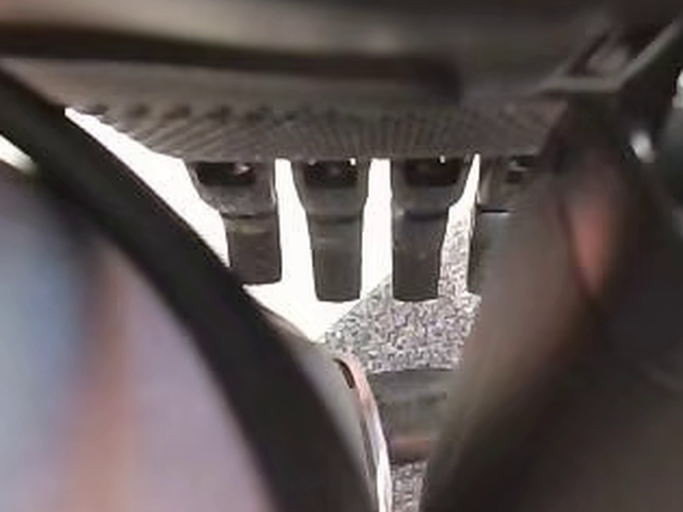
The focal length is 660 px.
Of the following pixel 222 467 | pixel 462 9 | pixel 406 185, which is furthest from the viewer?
pixel 406 185

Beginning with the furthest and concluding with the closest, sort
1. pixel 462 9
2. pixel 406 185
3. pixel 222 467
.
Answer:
1. pixel 406 185
2. pixel 222 467
3. pixel 462 9

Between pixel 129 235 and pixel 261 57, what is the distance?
0.133 ft

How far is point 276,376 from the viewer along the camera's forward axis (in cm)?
9.8

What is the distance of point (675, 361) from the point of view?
0.060 metres

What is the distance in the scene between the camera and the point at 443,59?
0.064 metres

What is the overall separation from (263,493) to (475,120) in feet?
0.173

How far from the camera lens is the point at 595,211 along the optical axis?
0.063m

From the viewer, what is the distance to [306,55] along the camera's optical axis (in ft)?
0.211

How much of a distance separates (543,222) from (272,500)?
0.048 metres

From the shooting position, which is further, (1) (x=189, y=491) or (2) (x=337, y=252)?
(2) (x=337, y=252)

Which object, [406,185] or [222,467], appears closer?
[222,467]

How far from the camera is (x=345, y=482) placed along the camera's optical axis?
9.3 centimetres

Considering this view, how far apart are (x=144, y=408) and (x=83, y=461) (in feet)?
0.035

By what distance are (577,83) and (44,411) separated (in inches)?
2.59

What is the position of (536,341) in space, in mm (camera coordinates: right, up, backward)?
(21, -9, -69)

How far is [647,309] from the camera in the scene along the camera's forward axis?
0.060 metres

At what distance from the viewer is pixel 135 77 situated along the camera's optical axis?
7.2 centimetres

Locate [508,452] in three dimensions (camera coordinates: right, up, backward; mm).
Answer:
(19, -22, -71)

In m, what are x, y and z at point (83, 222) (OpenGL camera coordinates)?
(-0.036, 0.004, -0.094)

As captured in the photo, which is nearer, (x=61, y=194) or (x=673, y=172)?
(x=673, y=172)

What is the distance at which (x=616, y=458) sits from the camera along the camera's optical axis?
0.064m

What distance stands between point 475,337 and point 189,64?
4.4 centimetres
